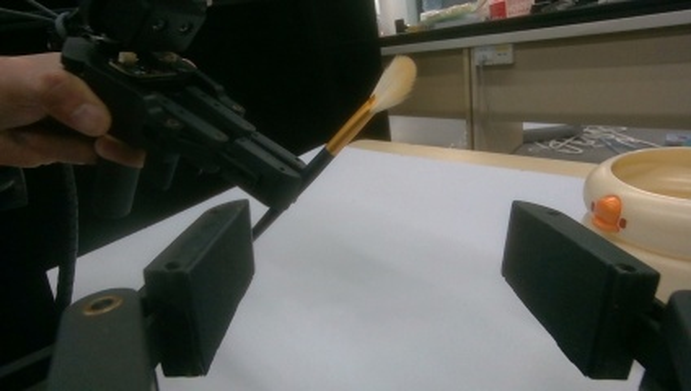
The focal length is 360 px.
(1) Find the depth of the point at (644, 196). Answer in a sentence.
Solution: From where the picture was taken, the point at (644, 196) is about 7.8 inches away.
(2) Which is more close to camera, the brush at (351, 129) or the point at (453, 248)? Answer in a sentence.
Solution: Of the brush at (351, 129) and the point at (453, 248), the camera is closer to the brush at (351, 129).
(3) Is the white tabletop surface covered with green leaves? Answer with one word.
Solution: No
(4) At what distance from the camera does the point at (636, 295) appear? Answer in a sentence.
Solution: The point at (636, 295) appears at a camera distance of 2.6 inches.
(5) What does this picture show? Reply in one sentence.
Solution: It shows a gripper's view of a white table where a hand-held black device grips a brush, with a cream-colored round container off to the right.
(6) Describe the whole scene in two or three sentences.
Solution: Two dark gripper fingers reach in over a white tabletop, while at the left a hand holds another black gripper device that is gripping a brush with a pale tip. A cream-colored round container with an orange beak-like bump sits at the right. In the background there are a counter with items on it and some white cables on the floor.
